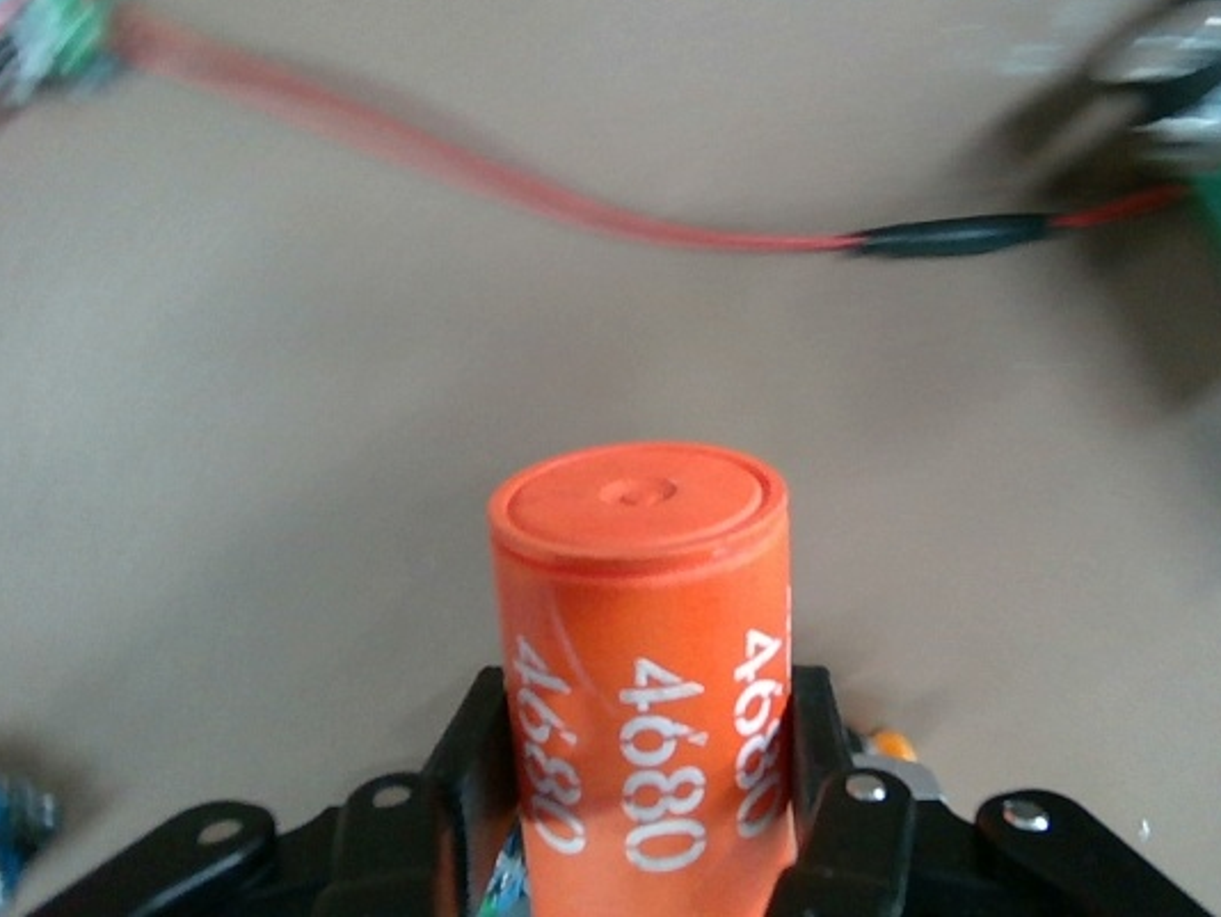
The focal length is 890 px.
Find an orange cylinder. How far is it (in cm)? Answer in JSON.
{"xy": [641, 556], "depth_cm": 11.3}
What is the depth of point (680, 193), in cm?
24.3
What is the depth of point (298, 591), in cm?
26.4
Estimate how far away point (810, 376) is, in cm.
26.5
